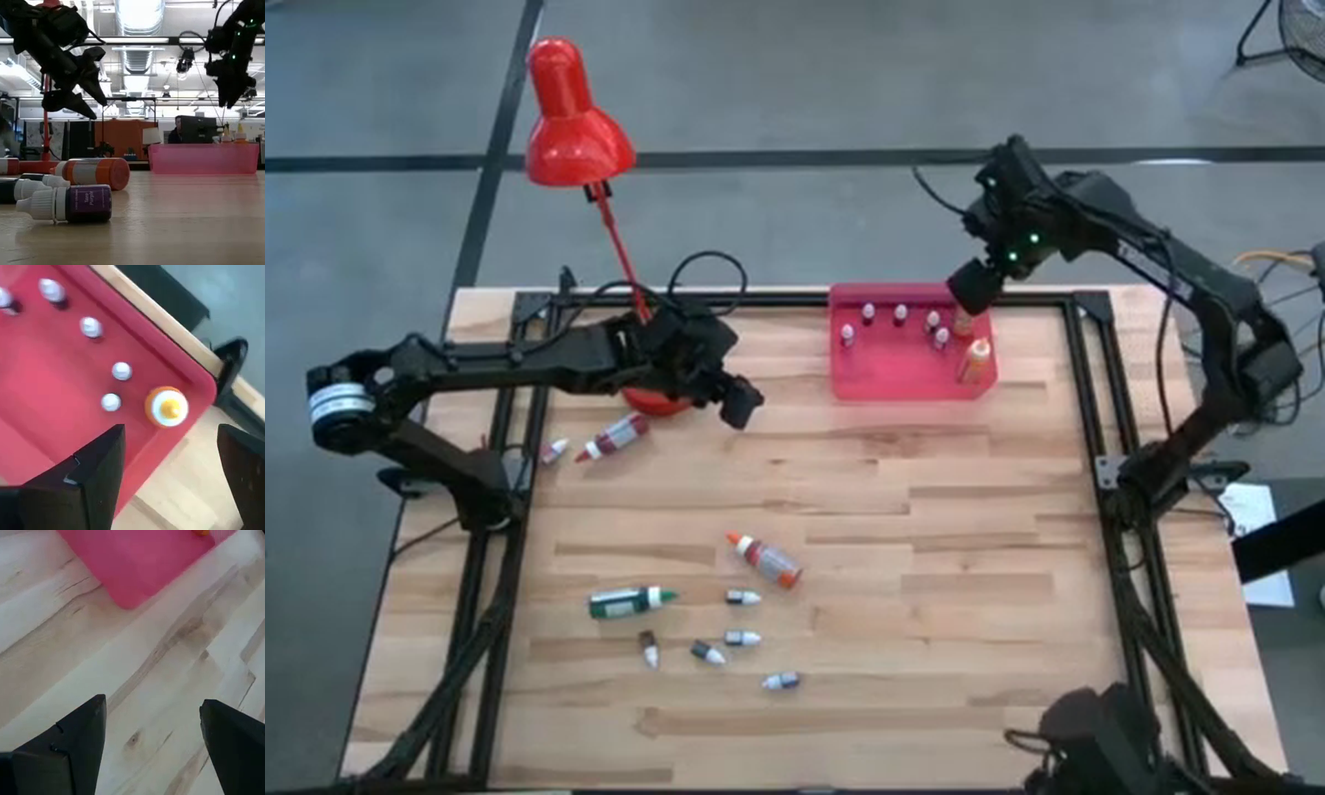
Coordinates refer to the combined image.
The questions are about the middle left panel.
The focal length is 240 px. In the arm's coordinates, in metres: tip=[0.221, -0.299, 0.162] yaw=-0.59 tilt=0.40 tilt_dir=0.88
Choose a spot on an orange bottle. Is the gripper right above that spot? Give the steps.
Orange bottle: pixel (166, 407)
Where the gripper would land: (164, 424)
Offset right in the image ≈ 0.001 m
Offset up in the image ≈ 0.013 m
Image right, in the arm's axes = (cos(yaw), sin(yaw)) = (cos(-0.59), sin(-0.59)) = (0.831, -0.556)
Image up, in the arm's axes = (-sin(yaw), cos(yaw)) = (0.556, 0.831)
Move = offset right × image right + offset up × image up = 0.001 × (0.831, -0.556) + 0.013 × (0.556, 0.831) = (0.008, 0.010) m
New position = tip + move = (0.221, -0.299) + (0.008, 0.010) = (0.229, -0.289) m
Length of the move = √(0.008² + 0.010²) = 0.013 m
Lined up (within 0.02 m)? 0.013 < 0.02, so yes
